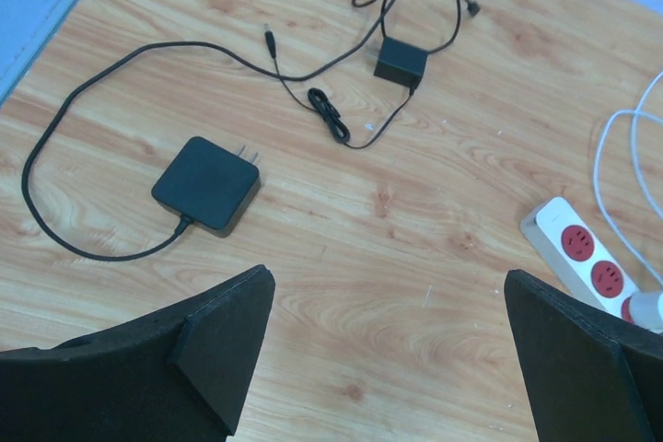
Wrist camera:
1. If a vertical line through the gripper splits the frame and I delete the piece holding the white power strip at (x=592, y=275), is it the left or right piece that gets deleted?
right
2. In Hebrew reading order, which of the white power strip or the black adapter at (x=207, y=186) would be read last?
the black adapter
3. From the camera's view, which way would the black adapter have to be slid to move it toward the gripper, right or left?
right
